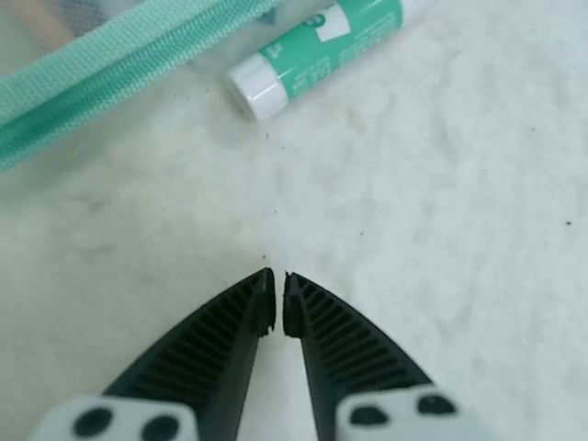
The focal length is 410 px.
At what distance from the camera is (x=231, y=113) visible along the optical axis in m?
0.143

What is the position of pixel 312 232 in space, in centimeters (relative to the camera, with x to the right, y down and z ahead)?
(0.3, 0.4, 13.8)

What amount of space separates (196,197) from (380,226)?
0.206 feet

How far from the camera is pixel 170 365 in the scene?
8.9 centimetres

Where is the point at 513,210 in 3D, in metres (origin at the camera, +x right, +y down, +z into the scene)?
(0.071, -0.003, 0.140)

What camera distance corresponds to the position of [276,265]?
13.7cm

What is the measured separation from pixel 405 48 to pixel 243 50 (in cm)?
5.7

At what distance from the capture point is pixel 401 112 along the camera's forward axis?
0.472ft

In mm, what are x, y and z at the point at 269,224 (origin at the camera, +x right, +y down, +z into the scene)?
(-11, 1, 139)

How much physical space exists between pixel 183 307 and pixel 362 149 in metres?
0.080

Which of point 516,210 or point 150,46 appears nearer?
point 150,46

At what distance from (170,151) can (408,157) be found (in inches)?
3.20

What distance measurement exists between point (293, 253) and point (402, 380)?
63mm

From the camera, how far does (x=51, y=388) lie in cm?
13.2

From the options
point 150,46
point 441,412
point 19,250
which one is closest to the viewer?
point 441,412

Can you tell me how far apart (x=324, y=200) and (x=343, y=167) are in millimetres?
13

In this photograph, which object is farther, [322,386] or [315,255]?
[315,255]

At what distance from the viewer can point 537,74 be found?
14.6cm

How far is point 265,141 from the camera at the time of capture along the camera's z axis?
142mm

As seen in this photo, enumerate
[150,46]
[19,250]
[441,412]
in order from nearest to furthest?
1. [441,412]
2. [150,46]
3. [19,250]

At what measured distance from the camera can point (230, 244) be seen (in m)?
0.138

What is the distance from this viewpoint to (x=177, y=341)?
96 mm

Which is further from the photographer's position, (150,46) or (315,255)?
(315,255)
